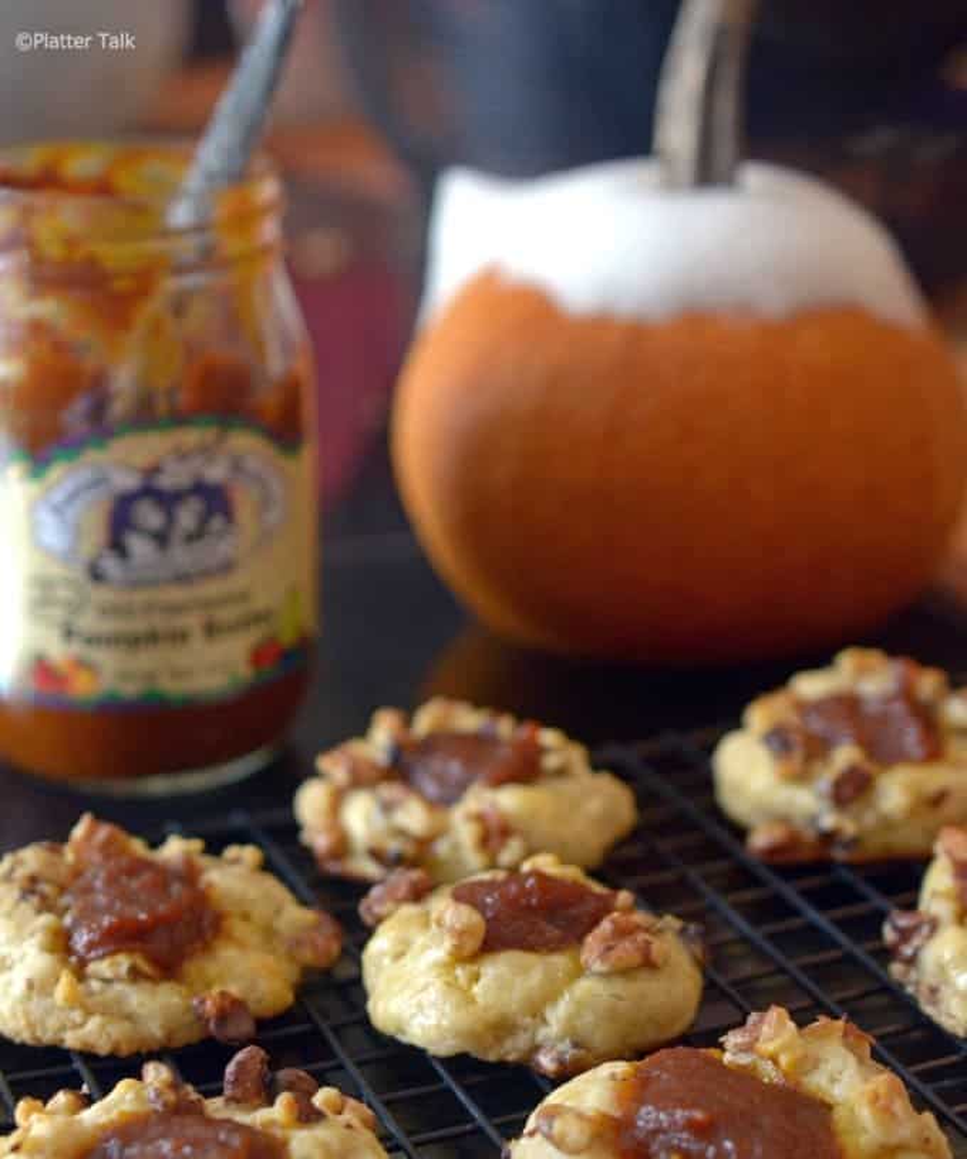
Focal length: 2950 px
Input: Relative to the camera, is the nut piece @ (622, 944) nearer than the white frosting on pumpkin @ (669, 245)? True or false?
Output: True.
Input: The surface at (36, 862) is how far from the camera, in inches?
Output: 21.3 in.
Input: Work out which of the surface at (322, 305) and the orange-brown spread @ (533, 910) is closer to the camera.
Output: The orange-brown spread @ (533, 910).
Input: how far is the nut piece @ (622, 944) from the white frosting on pumpkin @ (669, 245) in real life
Use inches.
Output: 7.5 in.
Input: How far back from the lens is the surface at (262, 464), in inches?
Output: 23.6 in.
Input: distance camera the surface at (107, 565)
Use inches.
Output: 23.2 in.
Input: Straight-line distance, the orange-brown spread @ (533, 910) to the surface at (322, 305), in inches?
Output: 13.5 in.
